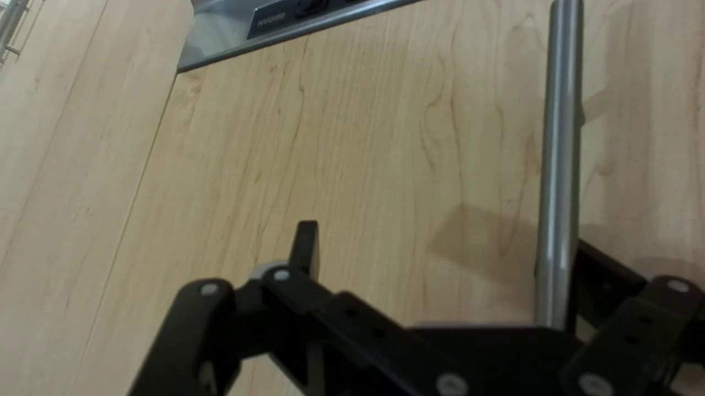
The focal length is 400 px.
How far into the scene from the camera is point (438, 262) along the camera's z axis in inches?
7.28

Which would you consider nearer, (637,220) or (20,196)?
(637,220)

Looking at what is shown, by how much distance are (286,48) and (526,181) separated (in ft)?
0.687

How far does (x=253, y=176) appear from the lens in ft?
0.904

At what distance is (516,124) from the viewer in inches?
7.37

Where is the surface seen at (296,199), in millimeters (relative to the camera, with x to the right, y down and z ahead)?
(-36, 1, 246)

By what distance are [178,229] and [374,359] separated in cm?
26.2

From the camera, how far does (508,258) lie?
169 mm

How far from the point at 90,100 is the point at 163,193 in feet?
0.857

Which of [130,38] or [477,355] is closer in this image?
[477,355]

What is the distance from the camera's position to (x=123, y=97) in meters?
0.441

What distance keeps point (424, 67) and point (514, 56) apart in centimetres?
4.8

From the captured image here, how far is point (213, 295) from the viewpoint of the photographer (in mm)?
103

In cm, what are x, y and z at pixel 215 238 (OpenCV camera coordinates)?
(-9.5, 2.8, 27.5)

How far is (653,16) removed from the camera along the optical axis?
17.1 centimetres

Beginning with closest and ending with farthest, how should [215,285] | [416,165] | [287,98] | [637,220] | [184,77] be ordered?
[215,285] → [637,220] → [416,165] → [287,98] → [184,77]

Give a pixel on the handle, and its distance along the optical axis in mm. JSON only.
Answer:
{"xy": [561, 165], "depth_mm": 134}

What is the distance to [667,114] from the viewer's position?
0.510 ft
